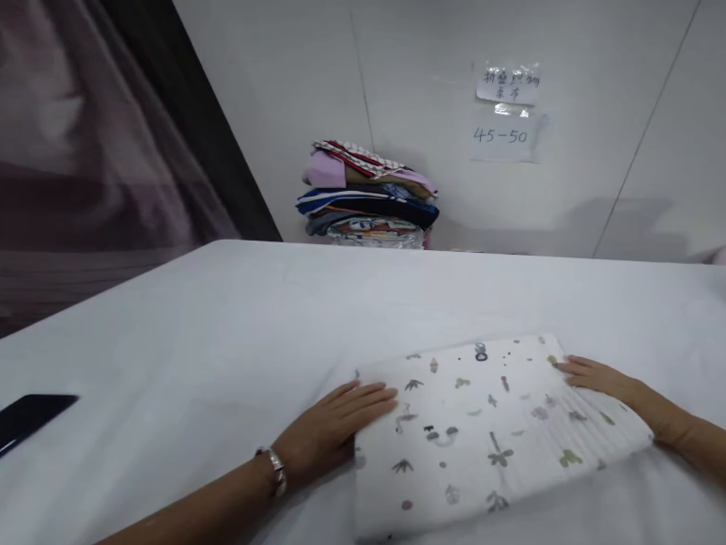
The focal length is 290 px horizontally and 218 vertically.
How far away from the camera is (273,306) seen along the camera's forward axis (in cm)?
68.2

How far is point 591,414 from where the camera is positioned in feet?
0.813

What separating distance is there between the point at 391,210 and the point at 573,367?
111.8 centimetres

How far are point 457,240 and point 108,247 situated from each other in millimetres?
1403

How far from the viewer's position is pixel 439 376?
0.385m

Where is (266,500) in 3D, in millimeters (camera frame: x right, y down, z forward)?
(-87, 293, 310)

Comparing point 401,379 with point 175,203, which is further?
point 175,203

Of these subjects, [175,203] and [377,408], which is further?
[175,203]

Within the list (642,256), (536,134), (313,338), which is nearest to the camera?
(313,338)

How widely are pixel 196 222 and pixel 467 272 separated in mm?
1448

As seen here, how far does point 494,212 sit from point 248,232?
55.18 inches

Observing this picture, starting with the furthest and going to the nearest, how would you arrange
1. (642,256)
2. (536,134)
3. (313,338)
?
(642,256), (536,134), (313,338)

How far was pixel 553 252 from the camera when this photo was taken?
1290 millimetres

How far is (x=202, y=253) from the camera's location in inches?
39.98

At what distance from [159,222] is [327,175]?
36.62 inches

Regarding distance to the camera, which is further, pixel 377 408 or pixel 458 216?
pixel 458 216

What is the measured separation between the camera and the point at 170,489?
1.221 feet

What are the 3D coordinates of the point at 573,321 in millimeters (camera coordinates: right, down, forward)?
(391, 120, 454)

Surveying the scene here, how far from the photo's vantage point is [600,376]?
28.9 cm

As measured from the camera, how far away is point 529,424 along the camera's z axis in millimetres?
284

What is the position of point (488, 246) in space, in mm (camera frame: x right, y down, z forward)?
(621, -181, 1358)

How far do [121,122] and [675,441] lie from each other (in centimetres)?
192.8

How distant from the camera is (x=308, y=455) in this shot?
31.9 centimetres
